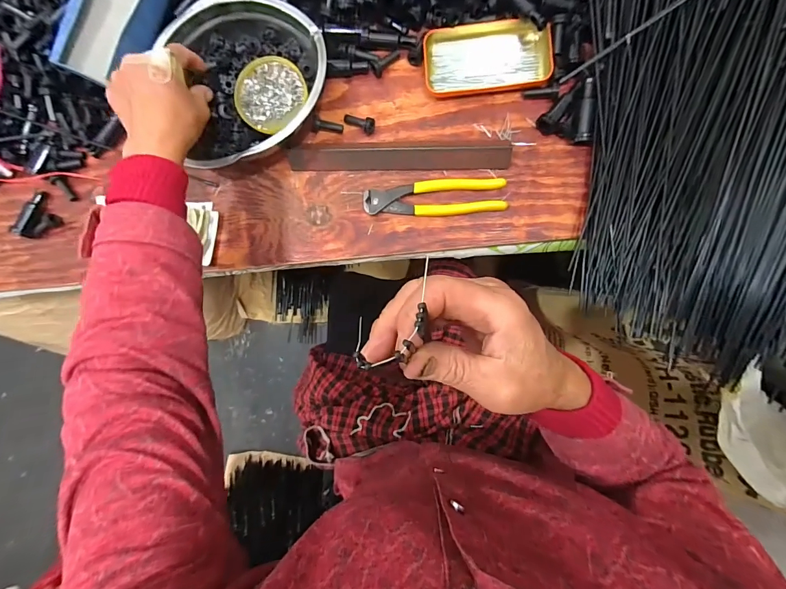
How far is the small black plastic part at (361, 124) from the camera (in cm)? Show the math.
Edge pixels: (343, 121), (375, 125)
True span across the view ~ 3.9 cm
Span in the image = sqrt((375 - 343)**2 + (125 - 121)**2) = 32 px
Focal length ~ 360 px
Distance = focal length * true span / span in the image = 360 * 3.9 / 32 = 43.9 cm
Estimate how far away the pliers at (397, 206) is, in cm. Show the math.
Edge pixels: (362, 195), (506, 185)
True span across the view ~ 17.1 cm
Span in the image = sqrt((506 - 362)**2 + (195 - 185)**2) = 144 px
Distance = focal length * true span / span in the image = 360 * 17.1 / 144 = 42.8 cm
